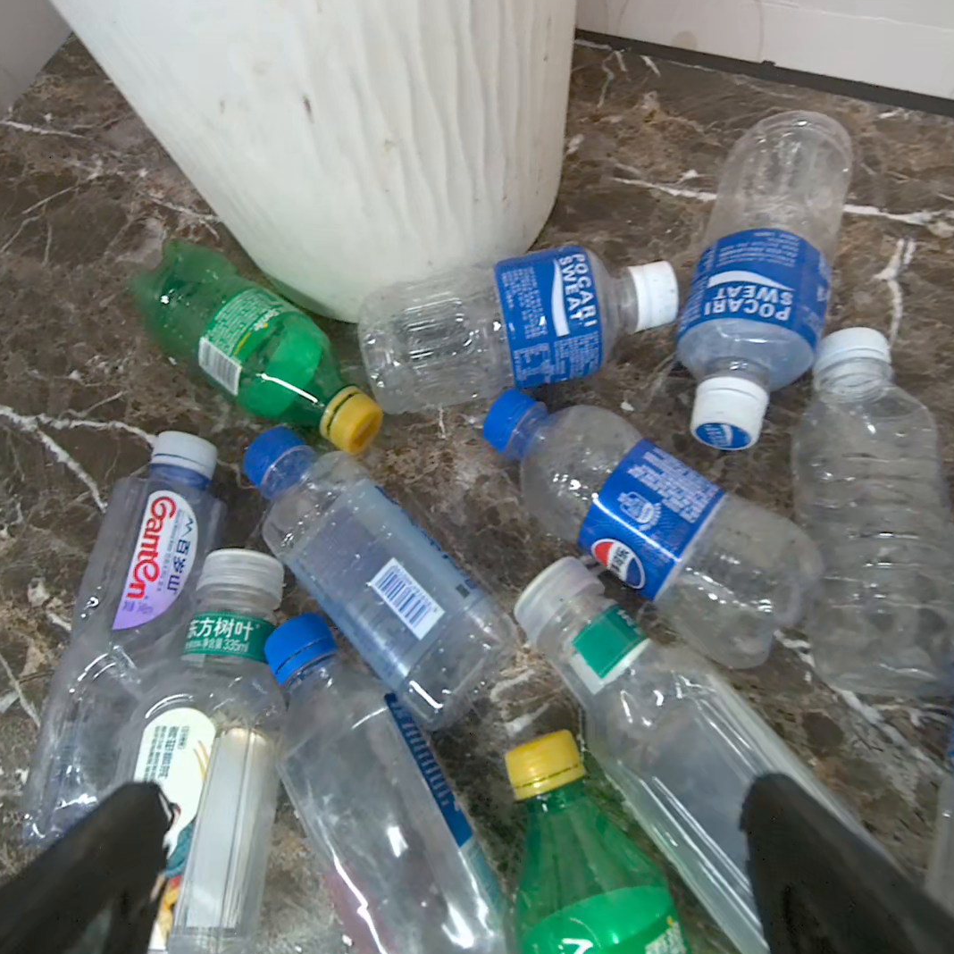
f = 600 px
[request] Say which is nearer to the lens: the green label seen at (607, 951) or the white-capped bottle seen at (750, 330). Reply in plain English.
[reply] Comparing the green label seen at (607, 951) with the white-capped bottle seen at (750, 330), the nearer to the camera is the green label.
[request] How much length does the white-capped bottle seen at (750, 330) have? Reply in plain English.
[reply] From one end to the other, the white-capped bottle seen at (750, 330) is roughly 6.5 in.
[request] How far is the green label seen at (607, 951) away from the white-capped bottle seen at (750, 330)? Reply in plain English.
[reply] The green label seen at (607, 951) and the white-capped bottle seen at (750, 330) are 9.3 in apart.
